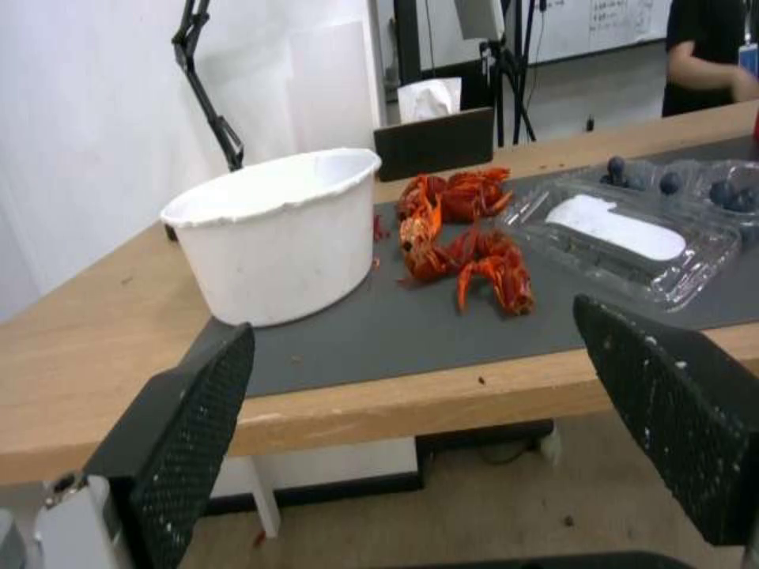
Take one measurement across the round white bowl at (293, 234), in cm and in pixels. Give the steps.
Actual size ≈ 18.3 cm
Edge pixels: (193, 272), (373, 205)
Size in the image = √((373 − 193)² + (272 − 205)²) = 192 px
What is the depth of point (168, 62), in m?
0.806
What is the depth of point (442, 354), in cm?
29.2
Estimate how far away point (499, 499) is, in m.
1.108
